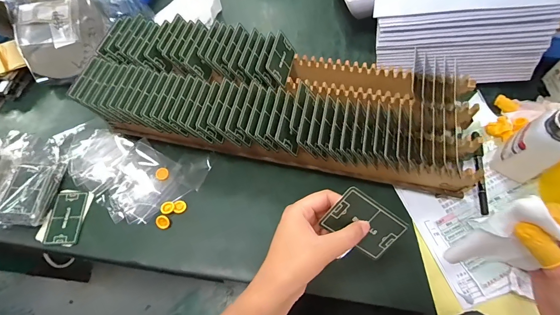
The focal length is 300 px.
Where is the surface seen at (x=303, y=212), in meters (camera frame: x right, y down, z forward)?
(0.024, 0.056, 0.310)

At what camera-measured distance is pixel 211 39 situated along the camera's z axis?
0.492 m

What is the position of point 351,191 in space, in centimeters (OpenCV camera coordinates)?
(7.0, 3.3, 29.6)

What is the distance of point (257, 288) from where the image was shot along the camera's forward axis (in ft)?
0.934

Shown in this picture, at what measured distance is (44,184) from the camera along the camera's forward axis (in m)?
0.488

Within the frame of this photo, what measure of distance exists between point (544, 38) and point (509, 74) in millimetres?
70

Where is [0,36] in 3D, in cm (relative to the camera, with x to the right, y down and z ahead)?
(-55.8, -24.1, 60.6)

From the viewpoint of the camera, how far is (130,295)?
3.676ft

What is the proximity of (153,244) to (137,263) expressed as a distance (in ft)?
0.112

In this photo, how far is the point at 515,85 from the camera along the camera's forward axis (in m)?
0.554

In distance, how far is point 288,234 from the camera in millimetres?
301

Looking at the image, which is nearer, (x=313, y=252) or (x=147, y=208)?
(x=313, y=252)

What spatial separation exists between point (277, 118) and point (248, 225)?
192mm

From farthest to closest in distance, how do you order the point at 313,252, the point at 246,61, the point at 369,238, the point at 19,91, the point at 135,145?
the point at 19,91
the point at 135,145
the point at 246,61
the point at 369,238
the point at 313,252

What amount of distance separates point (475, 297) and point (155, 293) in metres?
1.048

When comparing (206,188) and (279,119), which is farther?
(206,188)

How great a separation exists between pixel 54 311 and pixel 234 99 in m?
1.237

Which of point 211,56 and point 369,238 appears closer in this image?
point 369,238

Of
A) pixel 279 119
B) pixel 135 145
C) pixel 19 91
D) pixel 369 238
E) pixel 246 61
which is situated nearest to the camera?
pixel 369 238

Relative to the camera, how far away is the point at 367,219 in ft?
1.013

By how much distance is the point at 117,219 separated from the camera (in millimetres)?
473

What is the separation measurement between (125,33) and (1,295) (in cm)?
131.8

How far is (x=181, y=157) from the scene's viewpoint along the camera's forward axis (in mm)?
510
